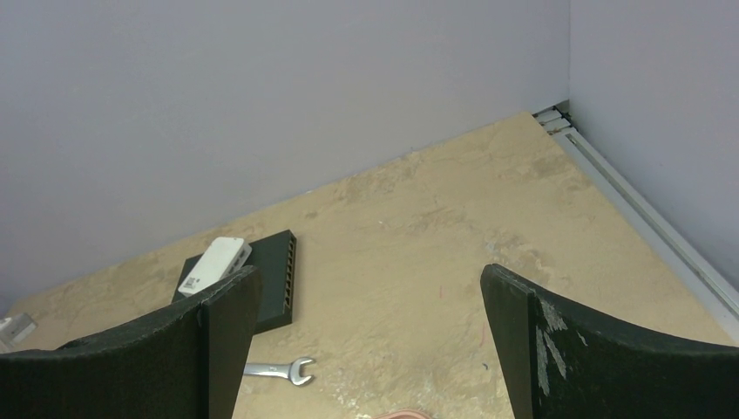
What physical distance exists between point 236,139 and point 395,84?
0.895ft

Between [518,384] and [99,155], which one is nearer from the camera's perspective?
[518,384]

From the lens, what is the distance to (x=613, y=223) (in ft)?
1.435

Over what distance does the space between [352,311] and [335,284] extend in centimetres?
5.6

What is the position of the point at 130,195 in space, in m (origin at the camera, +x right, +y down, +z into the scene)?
(-0.439, -0.034, 0.669)

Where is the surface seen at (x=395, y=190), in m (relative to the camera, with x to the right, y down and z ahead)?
(0.030, -0.039, 0.614)

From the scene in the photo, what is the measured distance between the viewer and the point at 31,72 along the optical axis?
0.519m

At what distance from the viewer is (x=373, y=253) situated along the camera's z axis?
536mm

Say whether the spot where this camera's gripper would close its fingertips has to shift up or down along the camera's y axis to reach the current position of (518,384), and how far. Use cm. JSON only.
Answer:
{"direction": "down", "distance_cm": 2.4}

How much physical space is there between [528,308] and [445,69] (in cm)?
54.2

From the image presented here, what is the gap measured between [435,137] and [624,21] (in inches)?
12.09

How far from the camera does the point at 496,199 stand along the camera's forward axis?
52.6 centimetres

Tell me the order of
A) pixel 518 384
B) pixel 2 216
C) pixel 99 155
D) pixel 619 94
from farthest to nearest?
pixel 2 216 > pixel 99 155 > pixel 619 94 > pixel 518 384

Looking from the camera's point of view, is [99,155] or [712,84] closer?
[712,84]

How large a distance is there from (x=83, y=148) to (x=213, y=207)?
0.710 ft

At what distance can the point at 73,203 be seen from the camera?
66.7cm

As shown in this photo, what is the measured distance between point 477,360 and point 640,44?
383 millimetres

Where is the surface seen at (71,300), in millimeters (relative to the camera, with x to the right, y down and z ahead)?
(-594, 166, 726)

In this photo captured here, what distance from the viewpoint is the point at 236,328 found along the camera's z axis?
0.390 feet

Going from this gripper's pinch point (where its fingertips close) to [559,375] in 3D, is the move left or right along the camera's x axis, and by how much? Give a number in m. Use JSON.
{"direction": "right", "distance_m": 0.044}

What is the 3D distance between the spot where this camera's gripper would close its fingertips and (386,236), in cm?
40.1

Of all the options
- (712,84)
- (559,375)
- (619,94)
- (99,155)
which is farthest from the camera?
(99,155)

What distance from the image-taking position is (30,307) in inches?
30.02

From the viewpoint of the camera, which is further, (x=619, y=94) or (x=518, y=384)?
(x=619, y=94)

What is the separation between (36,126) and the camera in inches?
22.46

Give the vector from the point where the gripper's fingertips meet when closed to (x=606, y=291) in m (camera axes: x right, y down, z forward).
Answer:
(0.238, 0.053, 0.238)

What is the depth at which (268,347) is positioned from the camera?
1.596 feet
